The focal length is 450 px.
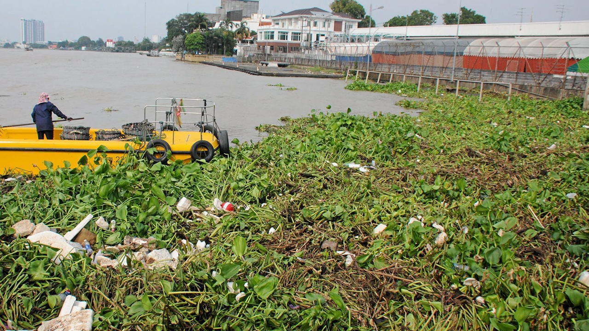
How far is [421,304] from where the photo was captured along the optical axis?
150 inches

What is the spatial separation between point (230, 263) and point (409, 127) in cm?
713

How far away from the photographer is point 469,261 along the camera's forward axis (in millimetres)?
4145

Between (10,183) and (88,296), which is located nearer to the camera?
(88,296)

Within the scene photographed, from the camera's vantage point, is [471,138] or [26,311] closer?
[26,311]

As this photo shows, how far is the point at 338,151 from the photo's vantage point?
8.10 metres

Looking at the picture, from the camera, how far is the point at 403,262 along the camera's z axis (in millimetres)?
4379

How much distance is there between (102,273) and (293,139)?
5.72 meters

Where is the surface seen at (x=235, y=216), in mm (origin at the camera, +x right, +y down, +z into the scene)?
(-681, 595, 5234)

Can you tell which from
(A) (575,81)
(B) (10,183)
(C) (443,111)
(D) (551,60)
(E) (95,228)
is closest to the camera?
(E) (95,228)

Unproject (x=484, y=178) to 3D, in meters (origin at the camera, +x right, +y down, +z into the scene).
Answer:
(2.95, 0.20, 7.01)

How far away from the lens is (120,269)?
393 centimetres

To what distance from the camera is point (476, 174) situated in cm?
723

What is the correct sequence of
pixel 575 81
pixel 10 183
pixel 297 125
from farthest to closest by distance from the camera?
1. pixel 575 81
2. pixel 297 125
3. pixel 10 183

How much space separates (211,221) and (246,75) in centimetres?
3985

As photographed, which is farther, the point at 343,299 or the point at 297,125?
the point at 297,125

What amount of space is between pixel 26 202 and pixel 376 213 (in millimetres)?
3958

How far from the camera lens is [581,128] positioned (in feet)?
38.8

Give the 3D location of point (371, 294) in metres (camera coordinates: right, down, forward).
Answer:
(0.68, 1.14, 3.97)

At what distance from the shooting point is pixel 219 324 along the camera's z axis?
11.3 ft

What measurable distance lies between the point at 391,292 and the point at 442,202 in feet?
7.39

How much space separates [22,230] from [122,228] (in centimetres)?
90

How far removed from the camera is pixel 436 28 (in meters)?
54.6
